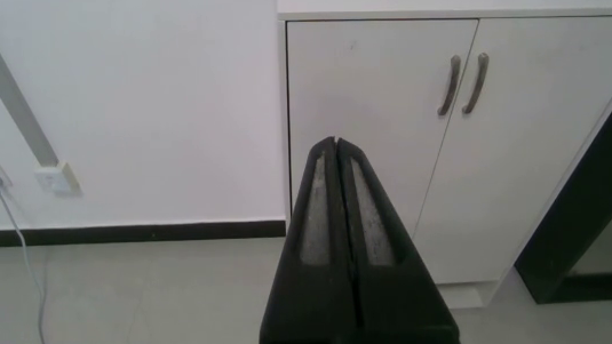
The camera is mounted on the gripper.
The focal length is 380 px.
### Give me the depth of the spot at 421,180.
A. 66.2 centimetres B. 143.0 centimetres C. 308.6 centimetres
A.

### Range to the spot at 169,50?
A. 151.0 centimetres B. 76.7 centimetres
B.

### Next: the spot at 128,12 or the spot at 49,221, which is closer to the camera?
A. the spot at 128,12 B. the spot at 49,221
A.

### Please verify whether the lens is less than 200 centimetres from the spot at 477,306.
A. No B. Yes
B.

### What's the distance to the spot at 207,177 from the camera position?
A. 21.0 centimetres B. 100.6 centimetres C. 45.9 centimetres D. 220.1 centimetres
B.

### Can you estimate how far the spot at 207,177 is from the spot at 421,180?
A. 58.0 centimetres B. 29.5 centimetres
A.

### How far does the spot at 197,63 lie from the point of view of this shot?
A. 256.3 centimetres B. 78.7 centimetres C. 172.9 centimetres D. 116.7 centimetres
B.

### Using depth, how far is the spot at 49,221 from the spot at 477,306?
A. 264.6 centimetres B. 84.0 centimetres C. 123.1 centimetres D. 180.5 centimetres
C.

